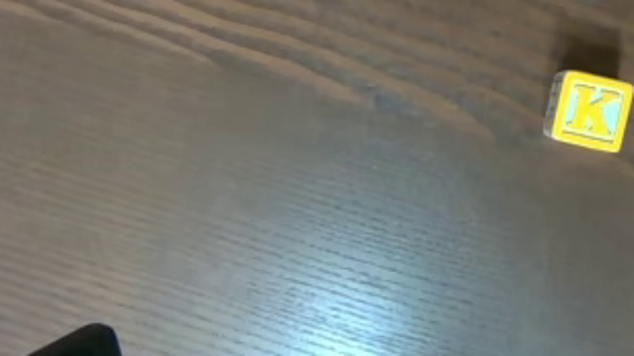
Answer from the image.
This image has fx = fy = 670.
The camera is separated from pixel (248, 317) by 34.0 cm.
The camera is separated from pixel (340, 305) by 33.0 cm.
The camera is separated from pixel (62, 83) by 34.4 cm.
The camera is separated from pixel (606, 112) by 26.6 cm.
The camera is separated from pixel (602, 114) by 26.6 cm.
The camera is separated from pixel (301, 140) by 32.4 cm.
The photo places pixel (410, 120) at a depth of 31.3 cm.
